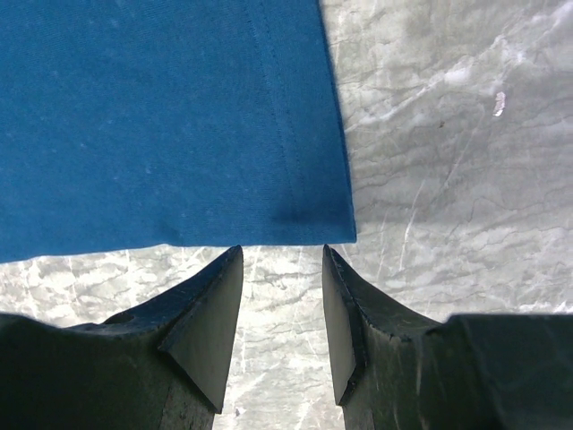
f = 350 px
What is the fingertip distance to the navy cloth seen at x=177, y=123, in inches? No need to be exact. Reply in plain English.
Distance is 3in.
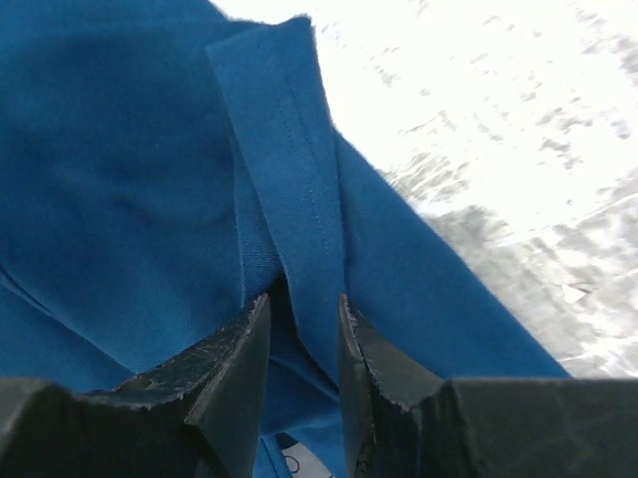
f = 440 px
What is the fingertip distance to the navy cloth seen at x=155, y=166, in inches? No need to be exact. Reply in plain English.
Distance is 3in.
